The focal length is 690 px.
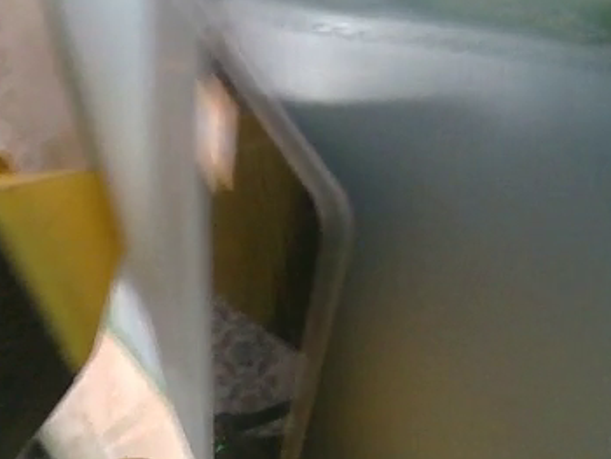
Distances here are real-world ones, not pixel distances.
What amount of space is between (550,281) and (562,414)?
0.041 feet

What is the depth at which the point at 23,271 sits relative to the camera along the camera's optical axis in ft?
0.35

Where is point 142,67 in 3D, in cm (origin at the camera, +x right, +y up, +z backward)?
(-2.5, 2.5, -10.2)

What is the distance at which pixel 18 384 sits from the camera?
10.7cm

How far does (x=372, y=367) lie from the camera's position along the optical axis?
0.08 metres

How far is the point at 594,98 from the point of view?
2.20 inches

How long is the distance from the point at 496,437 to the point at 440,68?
0.119ft

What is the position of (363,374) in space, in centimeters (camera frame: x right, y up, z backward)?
(0.6, -1.7, -8.0)

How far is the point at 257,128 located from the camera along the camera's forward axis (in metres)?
0.08

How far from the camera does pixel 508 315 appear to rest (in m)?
0.07

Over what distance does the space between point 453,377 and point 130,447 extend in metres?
0.16

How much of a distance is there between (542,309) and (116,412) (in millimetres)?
171

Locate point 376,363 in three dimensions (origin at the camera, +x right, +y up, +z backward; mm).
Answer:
(8, -15, -78)

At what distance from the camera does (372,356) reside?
78mm

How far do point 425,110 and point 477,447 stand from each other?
3.5 cm

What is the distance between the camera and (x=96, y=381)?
0.21 meters

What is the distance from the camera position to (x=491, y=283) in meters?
0.07
